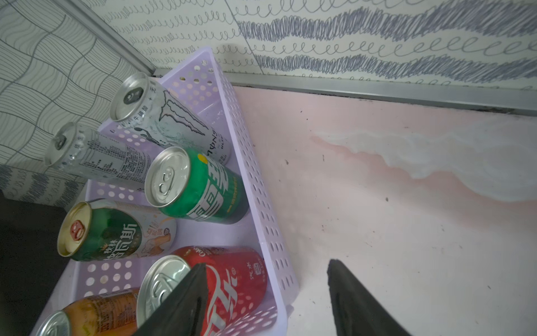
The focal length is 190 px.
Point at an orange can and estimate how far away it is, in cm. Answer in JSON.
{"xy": [99, 315], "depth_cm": 17.3}
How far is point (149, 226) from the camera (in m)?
0.253
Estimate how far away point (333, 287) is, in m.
0.090
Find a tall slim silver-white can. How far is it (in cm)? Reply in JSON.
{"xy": [82, 153], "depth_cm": 21.6}
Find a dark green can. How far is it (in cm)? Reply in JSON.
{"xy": [194, 189], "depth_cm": 16.7}
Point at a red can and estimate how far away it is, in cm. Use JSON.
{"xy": [235, 265], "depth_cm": 16.9}
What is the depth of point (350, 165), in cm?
22.5
